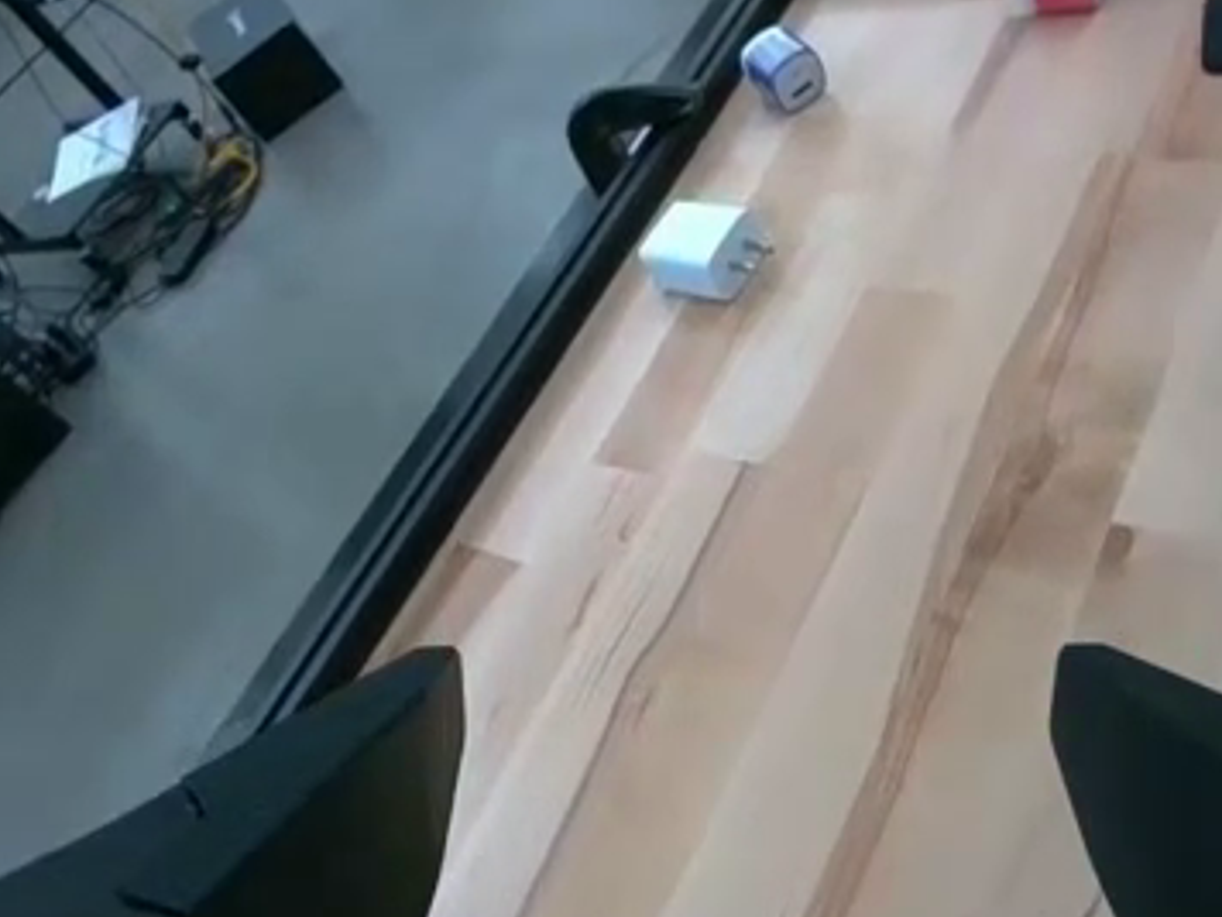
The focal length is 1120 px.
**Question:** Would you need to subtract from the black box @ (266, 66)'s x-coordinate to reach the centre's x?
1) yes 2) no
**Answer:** 2

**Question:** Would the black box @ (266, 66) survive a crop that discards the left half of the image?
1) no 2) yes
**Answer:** 1

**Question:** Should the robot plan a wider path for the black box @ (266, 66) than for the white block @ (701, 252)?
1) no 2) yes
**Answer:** 2

